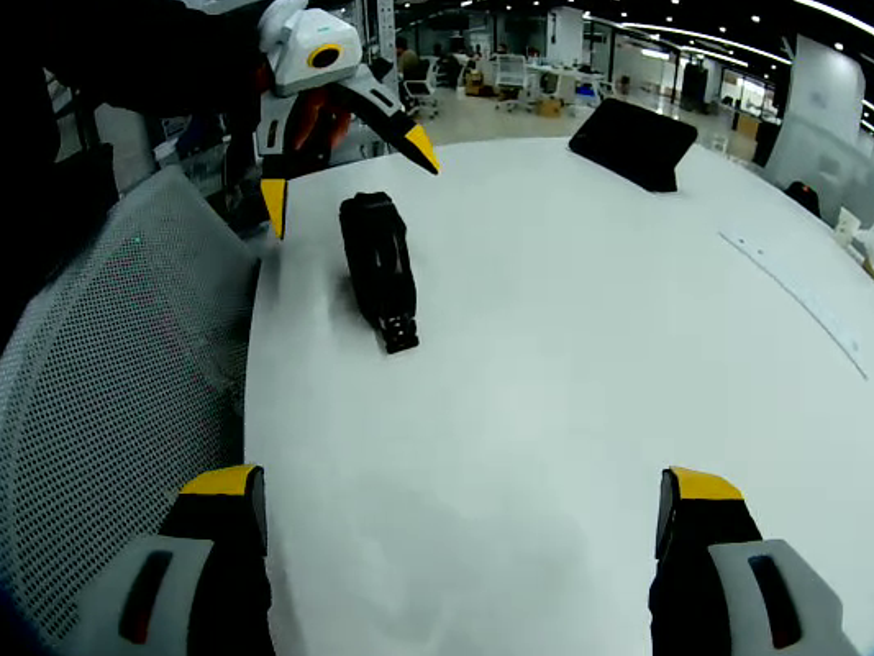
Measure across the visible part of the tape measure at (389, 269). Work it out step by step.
Actual size ≈ 4.7 cm
Edge pixels: (351, 277), (411, 266)
Size in the image = √((411 − 351)² + (277 − 266)²) = 61 px
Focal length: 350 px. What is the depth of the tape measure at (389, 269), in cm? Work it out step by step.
Depth = focal length × actual size / size in the image = 350 × 4.7 / 61 = 27.0 cm
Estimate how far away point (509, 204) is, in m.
0.400
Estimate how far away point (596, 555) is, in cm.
13.2
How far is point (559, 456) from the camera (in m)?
0.177
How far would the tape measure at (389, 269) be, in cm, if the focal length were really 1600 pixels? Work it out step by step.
Depth = focal length × actual size / size in the image = 1600 × 4.7 / 61 = 123.3 cm
